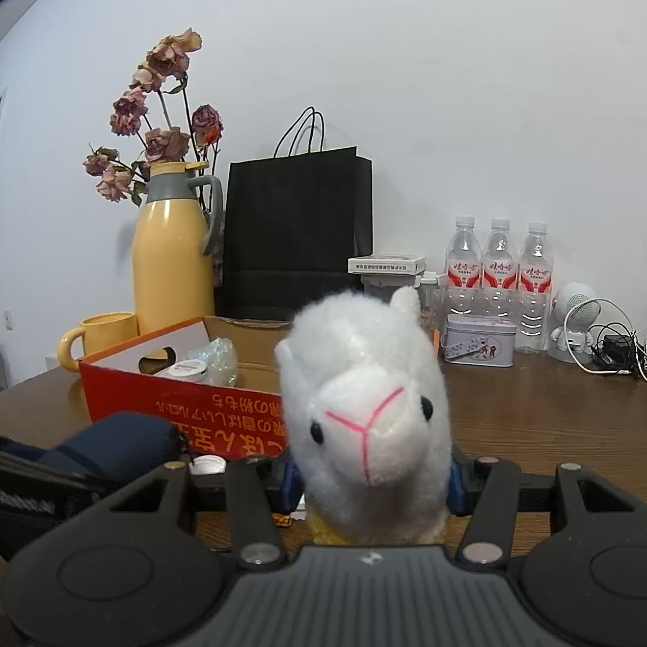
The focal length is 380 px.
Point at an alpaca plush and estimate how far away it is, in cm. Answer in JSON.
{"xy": [365, 404], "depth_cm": 8.2}
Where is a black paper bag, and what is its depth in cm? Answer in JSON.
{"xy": [297, 213], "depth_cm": 58.4}
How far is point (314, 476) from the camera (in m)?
0.095
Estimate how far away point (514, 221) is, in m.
0.609
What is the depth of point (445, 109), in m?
0.580
